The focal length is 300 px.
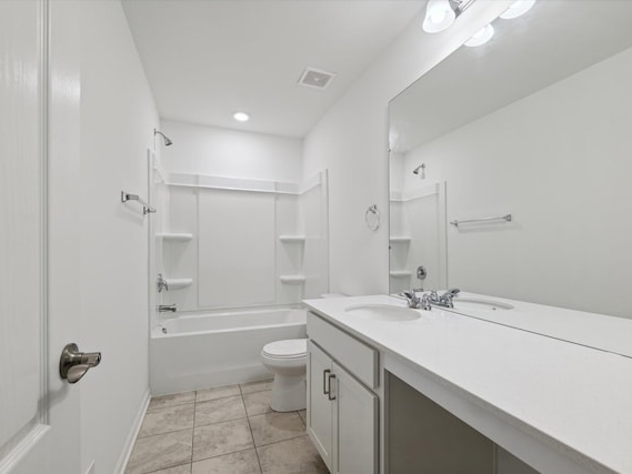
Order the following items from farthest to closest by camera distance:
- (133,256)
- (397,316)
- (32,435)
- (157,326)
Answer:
(157,326) → (133,256) → (397,316) → (32,435)

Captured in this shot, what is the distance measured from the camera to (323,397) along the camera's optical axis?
1533 mm

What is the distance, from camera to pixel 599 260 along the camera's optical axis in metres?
0.94

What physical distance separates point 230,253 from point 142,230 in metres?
1.27

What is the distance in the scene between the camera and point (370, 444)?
1.10 m

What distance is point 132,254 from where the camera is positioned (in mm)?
1946

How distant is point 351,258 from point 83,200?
179cm

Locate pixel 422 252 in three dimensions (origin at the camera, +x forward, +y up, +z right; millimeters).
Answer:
(1754, -92, 625)

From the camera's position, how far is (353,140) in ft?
8.03

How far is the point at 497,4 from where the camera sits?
51.2 inches

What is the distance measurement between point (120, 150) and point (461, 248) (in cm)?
185

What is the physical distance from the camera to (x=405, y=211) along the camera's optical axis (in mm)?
1856

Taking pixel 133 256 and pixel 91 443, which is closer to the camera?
pixel 91 443

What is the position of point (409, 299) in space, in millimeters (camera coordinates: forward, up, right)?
(1659, -344, 517)

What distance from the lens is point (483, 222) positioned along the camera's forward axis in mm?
1362

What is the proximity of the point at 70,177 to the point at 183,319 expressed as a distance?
2.79 metres

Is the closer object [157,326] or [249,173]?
[157,326]

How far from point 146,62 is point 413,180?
81.6 inches

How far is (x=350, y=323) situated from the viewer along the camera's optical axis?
4.23 feet

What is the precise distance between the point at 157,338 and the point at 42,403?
2.29 metres

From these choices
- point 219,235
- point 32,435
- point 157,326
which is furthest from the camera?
point 219,235

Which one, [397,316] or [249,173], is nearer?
[397,316]

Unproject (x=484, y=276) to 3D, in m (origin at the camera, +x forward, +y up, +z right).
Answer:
(1.36, -0.18, 0.77)
